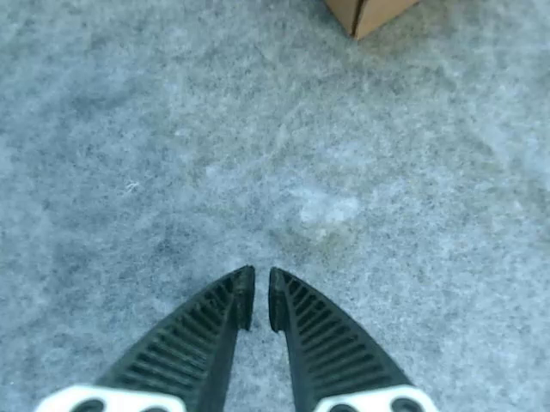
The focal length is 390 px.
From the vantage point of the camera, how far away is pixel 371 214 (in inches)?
5.53

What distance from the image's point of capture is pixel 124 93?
0.153 m

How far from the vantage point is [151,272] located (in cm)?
14.3

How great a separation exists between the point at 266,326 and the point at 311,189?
5.2cm

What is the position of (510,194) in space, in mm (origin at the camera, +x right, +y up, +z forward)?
(80, 4, 138)

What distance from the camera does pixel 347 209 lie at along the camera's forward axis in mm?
141

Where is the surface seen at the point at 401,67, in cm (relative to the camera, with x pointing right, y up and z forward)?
(4.4, 5.3, 14.7)

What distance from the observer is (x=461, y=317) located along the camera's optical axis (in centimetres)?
13.5

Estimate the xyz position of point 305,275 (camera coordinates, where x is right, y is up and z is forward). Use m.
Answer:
(0.008, -0.025, 0.139)

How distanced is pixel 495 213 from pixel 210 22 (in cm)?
13.0

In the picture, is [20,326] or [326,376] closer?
[326,376]

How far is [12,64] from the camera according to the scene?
15.8 cm

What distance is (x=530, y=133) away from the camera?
0.140 m

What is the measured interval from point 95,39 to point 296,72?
0.272 feet

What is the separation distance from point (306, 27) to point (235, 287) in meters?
0.104

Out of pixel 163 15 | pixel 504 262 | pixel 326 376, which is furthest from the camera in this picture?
pixel 163 15

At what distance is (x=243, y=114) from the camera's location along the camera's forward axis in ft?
0.490

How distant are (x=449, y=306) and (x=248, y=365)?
0.239 ft

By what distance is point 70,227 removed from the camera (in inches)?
5.80

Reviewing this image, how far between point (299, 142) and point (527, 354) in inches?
4.25

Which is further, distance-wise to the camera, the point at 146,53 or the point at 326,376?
the point at 146,53

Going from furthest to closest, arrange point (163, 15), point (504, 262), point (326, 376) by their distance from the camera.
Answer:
point (163, 15)
point (504, 262)
point (326, 376)
